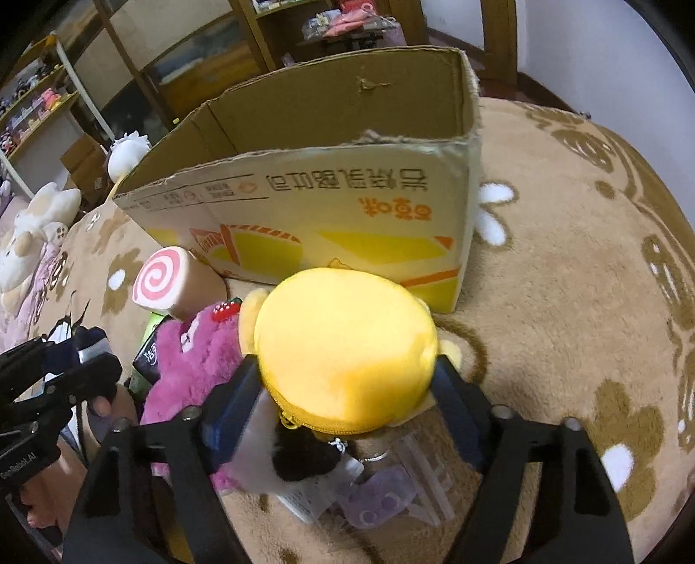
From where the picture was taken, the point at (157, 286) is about 16.0 centimeters away.
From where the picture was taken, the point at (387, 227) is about 9.6 centimeters away.
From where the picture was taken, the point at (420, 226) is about 8.9 centimeters away.
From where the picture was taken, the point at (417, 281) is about 12.3 centimeters away.
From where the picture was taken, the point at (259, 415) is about 10.4 centimeters away.
